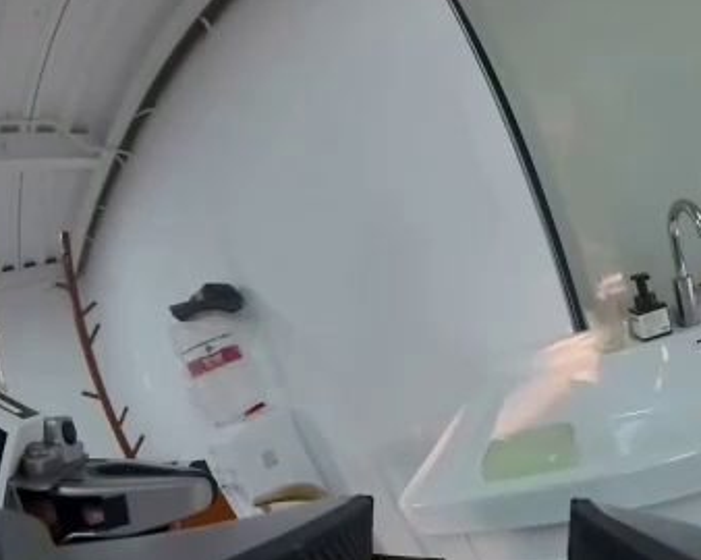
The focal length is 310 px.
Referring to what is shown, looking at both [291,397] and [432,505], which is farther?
[291,397]

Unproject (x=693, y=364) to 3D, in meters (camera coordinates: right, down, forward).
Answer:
(0.633, 0.131, 0.337)

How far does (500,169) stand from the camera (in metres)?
0.695

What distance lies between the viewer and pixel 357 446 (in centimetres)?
102.1

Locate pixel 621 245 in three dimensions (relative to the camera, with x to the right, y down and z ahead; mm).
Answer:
(687, -129, 625)

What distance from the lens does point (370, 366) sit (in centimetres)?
95.7

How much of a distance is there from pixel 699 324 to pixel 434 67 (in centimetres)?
92.6

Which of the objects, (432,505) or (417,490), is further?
(417,490)

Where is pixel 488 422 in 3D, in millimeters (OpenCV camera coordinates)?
(220, 237, 449)

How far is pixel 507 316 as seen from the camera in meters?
0.690

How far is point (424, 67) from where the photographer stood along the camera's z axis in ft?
2.698

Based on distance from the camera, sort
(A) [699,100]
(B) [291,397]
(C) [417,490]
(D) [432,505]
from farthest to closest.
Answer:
(B) [291,397]
(A) [699,100]
(C) [417,490]
(D) [432,505]

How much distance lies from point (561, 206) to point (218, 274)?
1.341m

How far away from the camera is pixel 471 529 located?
0.820ft

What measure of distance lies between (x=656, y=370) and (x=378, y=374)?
75.5cm

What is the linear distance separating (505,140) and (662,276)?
55.4 centimetres

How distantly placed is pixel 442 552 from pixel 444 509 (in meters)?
0.123

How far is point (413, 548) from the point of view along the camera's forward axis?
36.06 inches

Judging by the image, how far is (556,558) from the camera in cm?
21.8

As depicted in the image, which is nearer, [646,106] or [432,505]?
[432,505]

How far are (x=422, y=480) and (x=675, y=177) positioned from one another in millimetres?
951

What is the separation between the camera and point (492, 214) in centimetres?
71.1

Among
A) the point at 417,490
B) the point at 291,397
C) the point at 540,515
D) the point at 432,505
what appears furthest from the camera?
the point at 291,397
